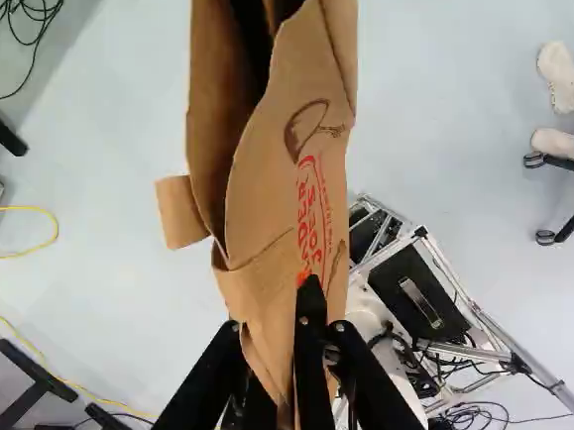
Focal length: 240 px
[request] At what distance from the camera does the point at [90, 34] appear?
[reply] 95.7 cm
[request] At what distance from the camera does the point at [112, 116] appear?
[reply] 103.2 cm
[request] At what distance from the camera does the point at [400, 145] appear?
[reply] 102.9 cm
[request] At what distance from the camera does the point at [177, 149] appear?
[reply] 105.8 cm
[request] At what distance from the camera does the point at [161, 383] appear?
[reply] 140.4 cm
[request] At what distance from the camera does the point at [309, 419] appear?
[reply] 8.1 cm
